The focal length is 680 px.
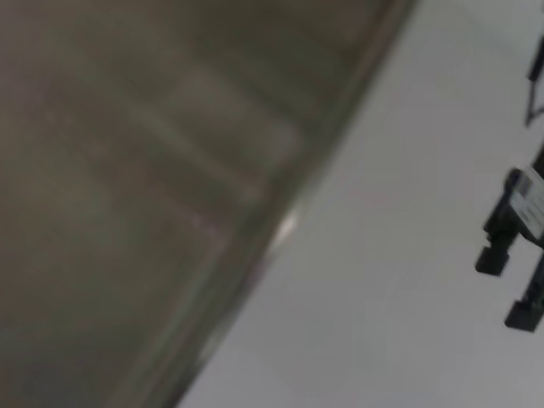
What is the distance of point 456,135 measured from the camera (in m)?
0.621

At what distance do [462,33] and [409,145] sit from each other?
5.01 inches

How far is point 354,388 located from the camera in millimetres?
544

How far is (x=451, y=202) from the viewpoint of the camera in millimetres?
599

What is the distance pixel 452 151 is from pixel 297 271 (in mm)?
181

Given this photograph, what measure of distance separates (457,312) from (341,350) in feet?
0.341

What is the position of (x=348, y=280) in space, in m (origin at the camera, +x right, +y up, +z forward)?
(0.064, -0.064, 0.573)

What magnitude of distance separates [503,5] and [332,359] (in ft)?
1.218

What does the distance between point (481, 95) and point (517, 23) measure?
0.268ft

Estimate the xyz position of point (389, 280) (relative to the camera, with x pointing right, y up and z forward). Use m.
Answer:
(0.099, -0.065, 0.574)

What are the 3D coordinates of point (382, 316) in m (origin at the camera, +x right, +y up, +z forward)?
(0.092, -0.094, 0.564)

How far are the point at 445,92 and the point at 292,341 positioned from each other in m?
0.269

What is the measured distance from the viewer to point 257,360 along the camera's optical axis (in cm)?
54.9

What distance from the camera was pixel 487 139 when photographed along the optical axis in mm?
620

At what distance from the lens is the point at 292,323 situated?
22.01 inches

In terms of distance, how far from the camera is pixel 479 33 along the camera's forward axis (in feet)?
2.137

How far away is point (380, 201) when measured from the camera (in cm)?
59.6

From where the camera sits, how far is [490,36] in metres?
0.651
